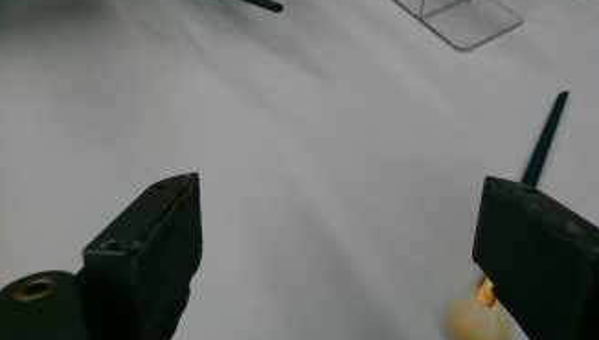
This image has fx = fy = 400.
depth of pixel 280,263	19.8 cm
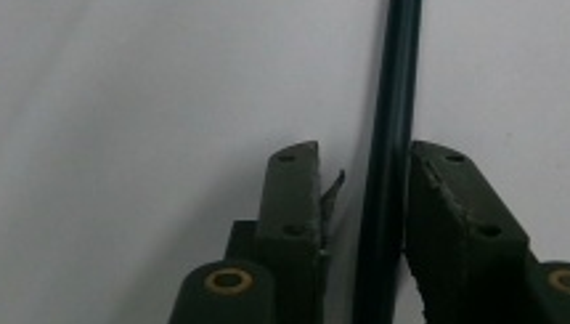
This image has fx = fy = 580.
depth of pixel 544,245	11.5 cm
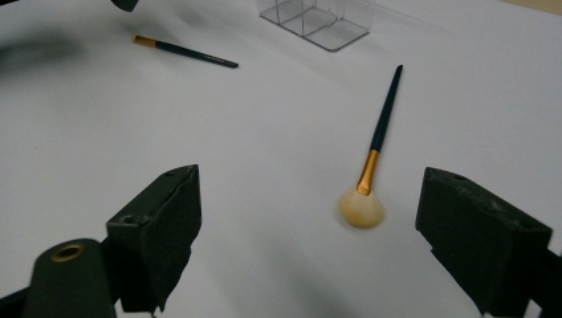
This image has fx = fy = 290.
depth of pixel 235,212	18.2 cm
